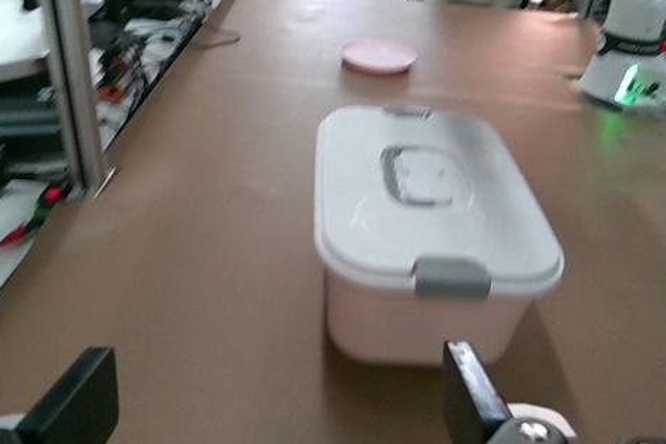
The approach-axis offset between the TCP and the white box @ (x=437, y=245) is 34 centimeters.
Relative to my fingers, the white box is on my right.
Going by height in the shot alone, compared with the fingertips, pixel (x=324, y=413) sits lower.
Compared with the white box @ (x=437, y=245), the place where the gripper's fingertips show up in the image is lower.
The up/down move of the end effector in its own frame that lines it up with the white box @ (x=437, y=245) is 6 centimeters down.
